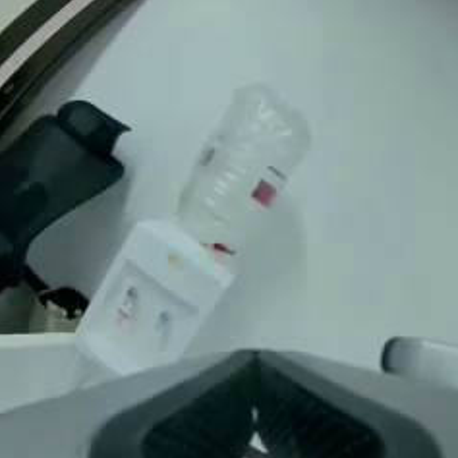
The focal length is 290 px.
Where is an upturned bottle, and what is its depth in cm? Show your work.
Position in the image: (246, 163)
Edge pixels: (199, 242), (283, 99)
Size in the image = sqrt((283 - 199)^2 + (242 - 99)^2) = 166 px
Real size: about 44.5 cm
Depth = focal length * real size / size in the image = 290 * 44.5 / 166 = 77.7 cm
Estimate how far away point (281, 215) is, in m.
1.127
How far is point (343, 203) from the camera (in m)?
1.104
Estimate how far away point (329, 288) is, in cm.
110.0
